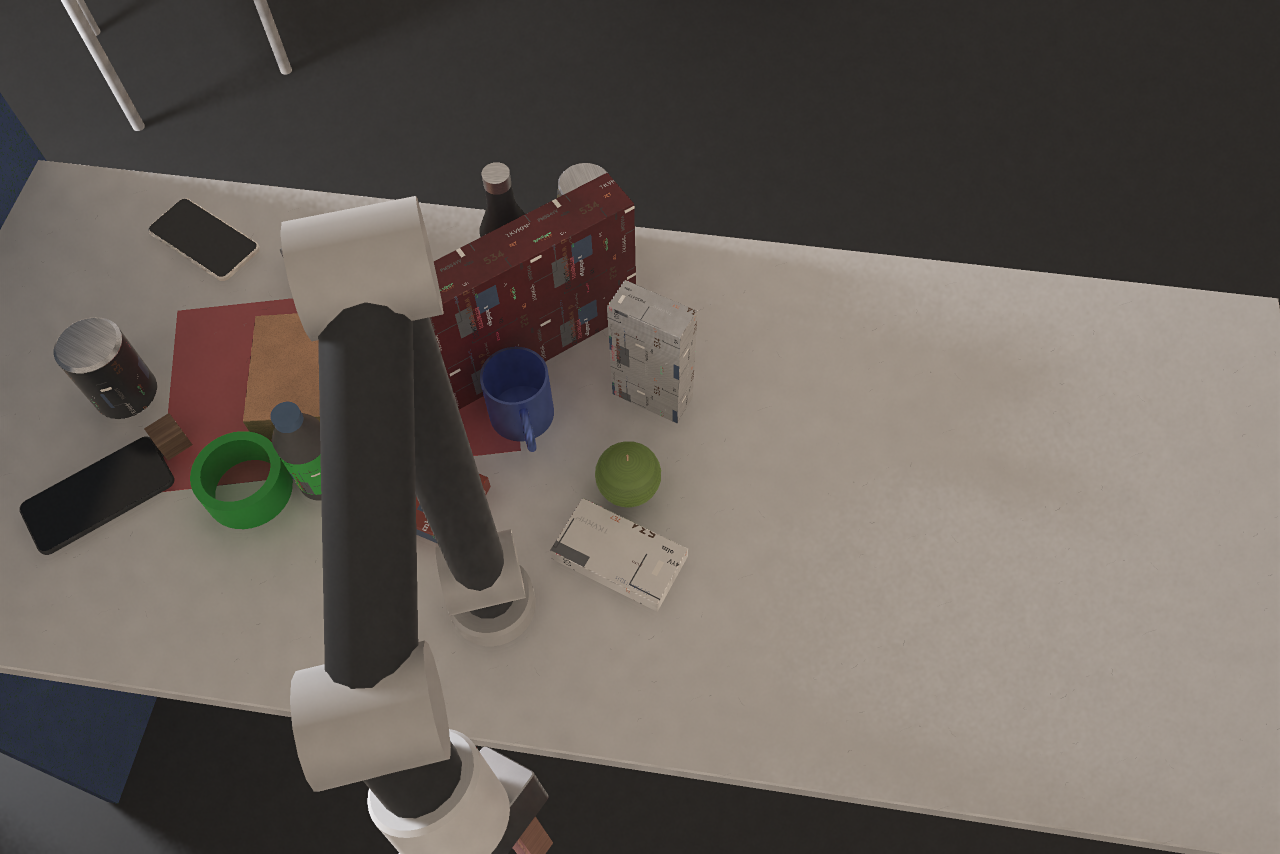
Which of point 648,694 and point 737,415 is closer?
point 648,694

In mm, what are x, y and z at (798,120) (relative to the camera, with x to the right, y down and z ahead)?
(384, -742, 2714)

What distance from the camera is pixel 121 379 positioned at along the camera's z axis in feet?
4.136

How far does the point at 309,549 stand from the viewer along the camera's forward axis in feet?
4.047

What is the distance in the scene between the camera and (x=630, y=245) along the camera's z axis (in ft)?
4.150

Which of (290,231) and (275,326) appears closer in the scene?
(290,231)

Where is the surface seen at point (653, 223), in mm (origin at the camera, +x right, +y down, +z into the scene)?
(31, -465, 2564)

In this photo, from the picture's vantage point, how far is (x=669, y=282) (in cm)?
140.5

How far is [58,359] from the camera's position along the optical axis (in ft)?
4.031

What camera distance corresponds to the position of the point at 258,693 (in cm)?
115.6

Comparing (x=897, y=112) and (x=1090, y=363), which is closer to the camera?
(x=1090, y=363)

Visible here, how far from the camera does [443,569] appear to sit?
1.079 meters

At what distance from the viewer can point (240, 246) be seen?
4.695 ft

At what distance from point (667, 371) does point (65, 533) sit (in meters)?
0.687

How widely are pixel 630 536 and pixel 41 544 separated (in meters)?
0.647

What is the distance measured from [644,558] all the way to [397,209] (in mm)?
648

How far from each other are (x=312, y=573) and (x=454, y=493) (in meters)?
0.415

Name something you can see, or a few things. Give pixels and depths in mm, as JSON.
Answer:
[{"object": "phone", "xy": [96, 495], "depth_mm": 1259}]
